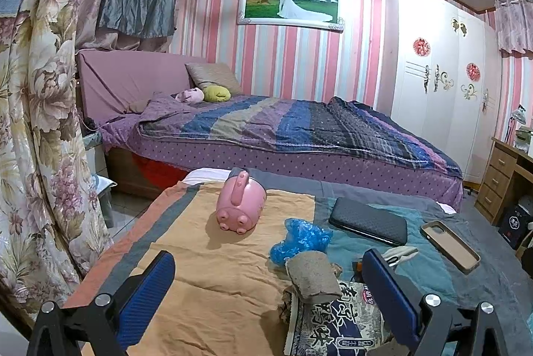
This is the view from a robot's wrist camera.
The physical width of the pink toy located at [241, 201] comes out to 71 millimetres.
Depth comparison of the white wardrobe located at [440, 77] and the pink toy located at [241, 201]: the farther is the white wardrobe.
